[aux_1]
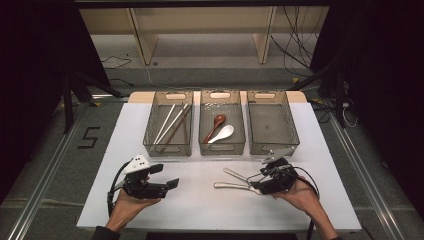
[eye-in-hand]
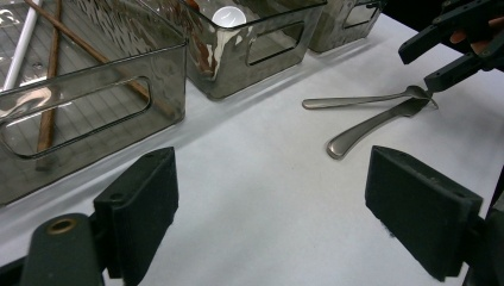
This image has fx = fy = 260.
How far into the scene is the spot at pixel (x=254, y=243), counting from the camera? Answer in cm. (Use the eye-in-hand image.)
17.6 centimetres
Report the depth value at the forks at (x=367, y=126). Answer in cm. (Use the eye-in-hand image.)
27.6 centimetres
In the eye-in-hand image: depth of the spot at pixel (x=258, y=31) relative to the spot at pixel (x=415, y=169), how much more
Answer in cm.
14.8 centimetres
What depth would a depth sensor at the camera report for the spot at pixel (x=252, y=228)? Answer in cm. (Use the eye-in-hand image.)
18.3 centimetres
